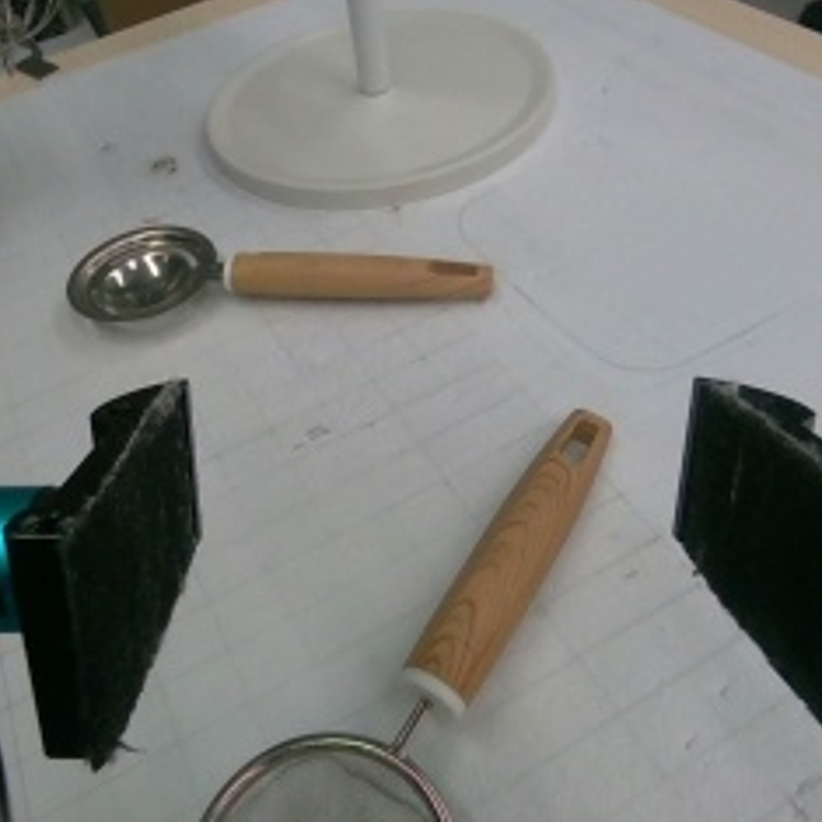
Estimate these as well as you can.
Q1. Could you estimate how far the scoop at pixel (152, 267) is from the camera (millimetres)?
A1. The depth is 377 mm.

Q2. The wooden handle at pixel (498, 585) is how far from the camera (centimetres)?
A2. Approximately 22.6 cm.

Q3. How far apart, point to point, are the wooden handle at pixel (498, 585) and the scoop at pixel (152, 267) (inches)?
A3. Just about 9.5 in.

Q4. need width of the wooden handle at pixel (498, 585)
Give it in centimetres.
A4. Something like 2.1 cm.

